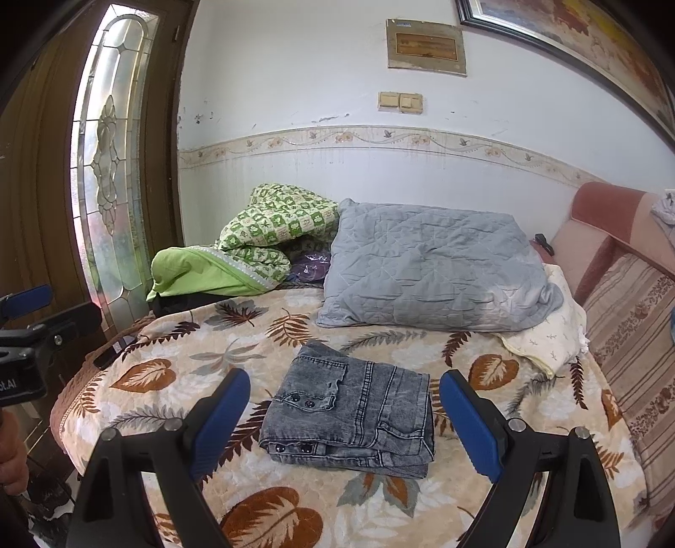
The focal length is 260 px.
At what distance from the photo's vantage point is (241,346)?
55.7 centimetres

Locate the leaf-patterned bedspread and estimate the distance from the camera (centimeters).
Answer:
(177,367), 46.3 centimeters

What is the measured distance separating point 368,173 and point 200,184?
83.6 cm

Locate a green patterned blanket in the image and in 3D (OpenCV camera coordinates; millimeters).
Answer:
(262, 240), at (-234, -168, 728)

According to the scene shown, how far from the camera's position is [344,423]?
0.318 m

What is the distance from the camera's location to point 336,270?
681 millimetres

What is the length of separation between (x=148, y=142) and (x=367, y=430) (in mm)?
1318

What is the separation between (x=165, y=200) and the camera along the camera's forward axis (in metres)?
0.958

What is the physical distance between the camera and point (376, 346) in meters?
0.584

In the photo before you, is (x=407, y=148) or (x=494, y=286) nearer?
(x=494, y=286)

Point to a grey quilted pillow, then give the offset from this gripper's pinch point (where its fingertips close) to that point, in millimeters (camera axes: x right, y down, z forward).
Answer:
(426,270), offset (209, -104, 487)

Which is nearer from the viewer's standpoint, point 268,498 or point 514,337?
point 268,498

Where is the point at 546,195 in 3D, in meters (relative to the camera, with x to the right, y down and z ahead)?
(0.874, -0.439, 0.787)

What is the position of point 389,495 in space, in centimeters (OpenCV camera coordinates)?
(6.3, 25.9, 26.4)

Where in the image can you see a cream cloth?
[549,333]

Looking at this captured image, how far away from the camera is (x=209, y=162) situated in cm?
102.2

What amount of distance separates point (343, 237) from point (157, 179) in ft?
3.089

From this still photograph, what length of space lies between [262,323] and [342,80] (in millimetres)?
981

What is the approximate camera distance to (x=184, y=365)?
0.474m

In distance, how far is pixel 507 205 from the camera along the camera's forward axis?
2.807 ft
